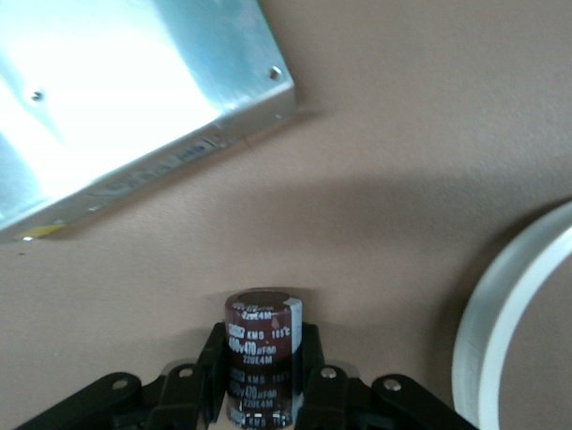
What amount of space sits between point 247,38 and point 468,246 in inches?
4.76

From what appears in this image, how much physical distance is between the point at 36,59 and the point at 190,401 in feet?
0.387

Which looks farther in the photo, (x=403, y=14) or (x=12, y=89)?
(x=403, y=14)

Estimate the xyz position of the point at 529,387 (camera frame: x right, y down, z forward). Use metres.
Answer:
(0.107, 0.076, 0.156)

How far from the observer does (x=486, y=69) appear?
15.2cm

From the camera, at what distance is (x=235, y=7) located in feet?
0.382

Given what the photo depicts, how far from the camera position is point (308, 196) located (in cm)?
15.7

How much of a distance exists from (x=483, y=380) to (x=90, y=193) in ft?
0.524

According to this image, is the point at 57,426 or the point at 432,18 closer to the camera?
the point at 57,426

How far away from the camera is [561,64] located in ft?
0.493

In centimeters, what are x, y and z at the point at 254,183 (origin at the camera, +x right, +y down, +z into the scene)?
(-1.4, -1.3, 15.7)

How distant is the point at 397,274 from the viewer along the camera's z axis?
0.514 ft

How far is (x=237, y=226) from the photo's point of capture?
158mm

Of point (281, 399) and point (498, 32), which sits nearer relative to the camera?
point (281, 399)

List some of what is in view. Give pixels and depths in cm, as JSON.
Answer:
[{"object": "electrolytic capacitor", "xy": [263, 352], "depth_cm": 12.9}]

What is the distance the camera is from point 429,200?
6.10 inches

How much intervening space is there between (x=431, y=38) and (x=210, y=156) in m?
0.106

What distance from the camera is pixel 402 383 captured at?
0.357 feet
